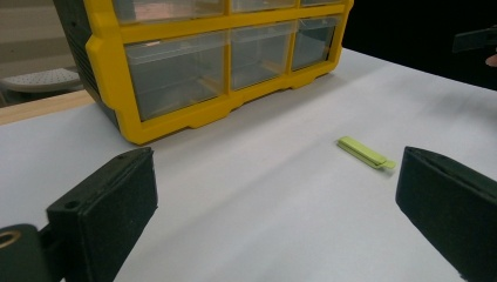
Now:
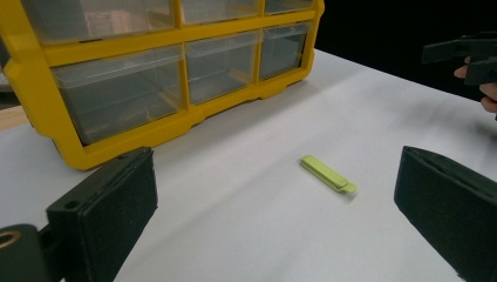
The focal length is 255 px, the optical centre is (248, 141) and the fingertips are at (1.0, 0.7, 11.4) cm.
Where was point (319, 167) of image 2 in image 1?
[357, 147]
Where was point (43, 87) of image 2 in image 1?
[117, 62]
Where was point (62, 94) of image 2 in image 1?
[130, 70]
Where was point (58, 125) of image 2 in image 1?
[123, 99]
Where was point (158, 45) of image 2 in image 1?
[209, 29]
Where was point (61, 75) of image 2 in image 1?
[131, 52]
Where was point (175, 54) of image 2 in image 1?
[222, 39]
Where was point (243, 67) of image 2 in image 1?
[275, 58]
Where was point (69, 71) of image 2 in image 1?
[138, 48]
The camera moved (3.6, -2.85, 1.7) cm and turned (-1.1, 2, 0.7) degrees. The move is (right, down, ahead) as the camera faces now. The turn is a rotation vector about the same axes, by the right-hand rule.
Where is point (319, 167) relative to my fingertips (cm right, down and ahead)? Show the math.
Same point in image 1: (357, 147)
Lens distortion: small
Corrected for the turn = (357, 147) rotated by (1.1, -2, -0.7) degrees = (347, 141)
Disparity in x = 347 - 319 = 28 px
Pixels from centre = 347 - 248 = 99 px
Depth = (focal length * move right - pixels from centre * move ahead) / disparity = (255 * 3.6 - 99 * 1.7) / 28 = (918 - 168.3) / 28 = 749.7 / 28 = 26.8 cm
Right of the camera = (x - centre x) * depth / focal length = (319 - 248) * 26.8 / 255 = 7.5 cm
Down from the camera = (y - centre y) * depth / focal length = (167 - 141) * 26.8 / 255 = 2.7 cm
From the fingertips = (right, down, depth) - fingertips = (7.5, 2.7, 26.8) - (1.0, 0.7, 11.4) = (6.5, 2.0, 15.4) cm
If I closed now, would that point be between the fingertips? no
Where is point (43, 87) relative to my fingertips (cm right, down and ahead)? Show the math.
Same point in image 1: (117, 62)
Lens distortion: small
Corrected for the turn = (117, 62) rotated by (1.1, -2, -0.7) degrees = (104, 57)
Disparity in x = 104 - 43 = 61 px
Pixels from centre = 104 - 248 = -144 px
Depth = (focal length * move right - pixels from centre * move ahead) / disparity = (255 * 3.6 - (-144) * 1.7) / 61 = (918 - (-244.8)) / 61 = 1162.8 / 61 = 19.1 cm
Right of the camera = (x - centre x) * depth / focal length = (43 - 248) * 19.1 / 255 = -15.4 cm
Down from the camera = (y - centre y) * depth / focal length = (87 - 141) * 19.1 / 255 = -4.0 cm
From the fingertips = (right, down, depth) - fingertips = (-15.4, -4.0, 19.1) - (1.0, 0.7, 11.4) = (-16.4, -4.7, 7.7) cm
If I closed now, would that point be between the fingertips? no
